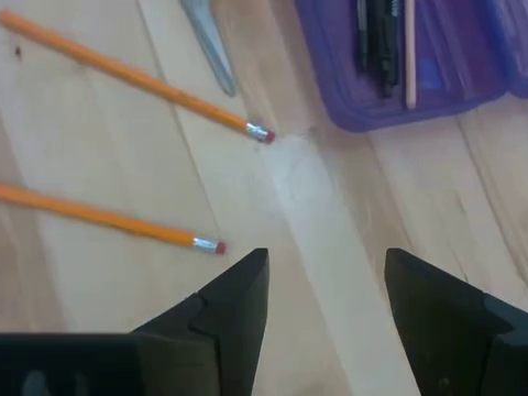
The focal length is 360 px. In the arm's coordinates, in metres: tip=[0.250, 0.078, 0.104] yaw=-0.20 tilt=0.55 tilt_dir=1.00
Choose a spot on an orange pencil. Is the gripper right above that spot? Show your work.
Orange pencil: pixel (14, 22)
Spot straight below the gripper: (267, 257)
Error right in the image ≈ -0.158 m
Error up in the image ≈ 0.138 m
Image right, in the arm's axes = (cos(yaw), sin(yaw)) = (cos(-0.20), sin(-0.20)) = (0.980, -0.199)
Image up, in the arm's axes = (-sin(yaw), cos(yaw)) = (0.199, 0.980)
Move = error right × image right + error up × image up = -0.158 × (0.980, -0.199) + 0.138 × (0.199, 0.980) = (-0.127, 0.167) m
Goal = tip + move = (0.250, 0.078) + (-0.127, 0.167) = (0.123, 0.245) m
Distance to move = √((-0.127)² + 0.167²) = 0.210 m
Lined up (within 0.02 m)? 0.210 ≥ 0.02, so no
